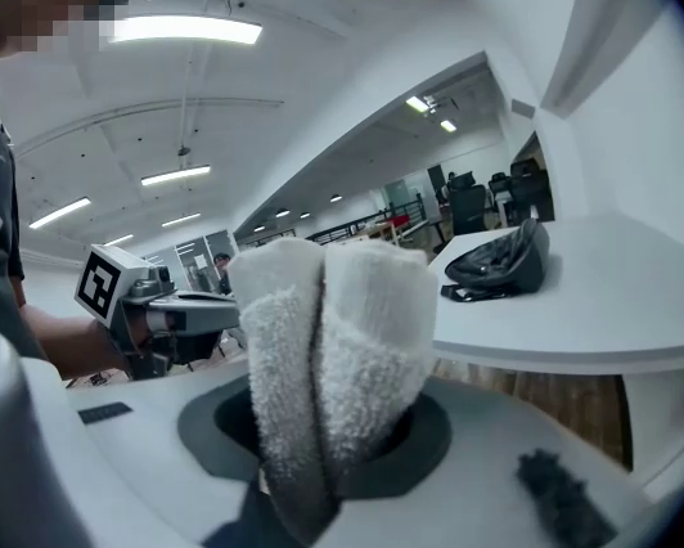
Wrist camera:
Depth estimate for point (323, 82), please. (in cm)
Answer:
197.8 cm
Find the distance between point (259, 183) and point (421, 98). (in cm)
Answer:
389.5 cm
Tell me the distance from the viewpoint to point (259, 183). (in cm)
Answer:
404.8 cm
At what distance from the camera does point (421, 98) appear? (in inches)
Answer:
106.8 in
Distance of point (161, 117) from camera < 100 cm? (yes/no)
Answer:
No
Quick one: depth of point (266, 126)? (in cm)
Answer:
304.8 cm
